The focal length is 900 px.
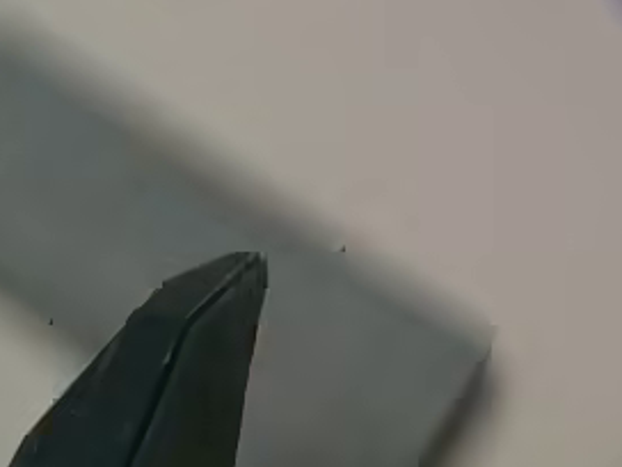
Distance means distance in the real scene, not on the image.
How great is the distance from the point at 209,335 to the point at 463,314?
154 mm

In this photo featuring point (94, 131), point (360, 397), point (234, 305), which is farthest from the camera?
point (94, 131)

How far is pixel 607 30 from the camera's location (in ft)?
1.04

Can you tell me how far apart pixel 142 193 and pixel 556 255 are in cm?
12.0

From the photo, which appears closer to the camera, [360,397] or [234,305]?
[234,305]

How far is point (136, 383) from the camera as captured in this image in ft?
0.31

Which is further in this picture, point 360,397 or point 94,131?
point 94,131

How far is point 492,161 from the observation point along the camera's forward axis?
28.1 cm

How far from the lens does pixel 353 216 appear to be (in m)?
0.27

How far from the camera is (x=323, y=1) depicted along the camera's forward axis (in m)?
0.31

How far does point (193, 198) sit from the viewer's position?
239 millimetres

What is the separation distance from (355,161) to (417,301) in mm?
50

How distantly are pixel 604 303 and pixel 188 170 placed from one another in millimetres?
125

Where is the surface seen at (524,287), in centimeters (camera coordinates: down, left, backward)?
(1.5, -6.2, -25.7)

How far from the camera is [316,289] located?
222mm

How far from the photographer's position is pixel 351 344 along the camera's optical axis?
8.42 inches

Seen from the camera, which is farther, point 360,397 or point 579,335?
point 579,335

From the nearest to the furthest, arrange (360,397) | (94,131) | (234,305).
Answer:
(234,305) < (360,397) < (94,131)

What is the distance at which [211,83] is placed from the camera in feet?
0.95

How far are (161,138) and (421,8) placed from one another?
106 mm

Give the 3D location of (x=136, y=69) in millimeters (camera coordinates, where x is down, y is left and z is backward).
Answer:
(-51, 54, -290)

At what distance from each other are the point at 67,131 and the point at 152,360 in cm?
15.8

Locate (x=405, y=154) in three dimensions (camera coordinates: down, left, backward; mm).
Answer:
(-24, -30, -280)
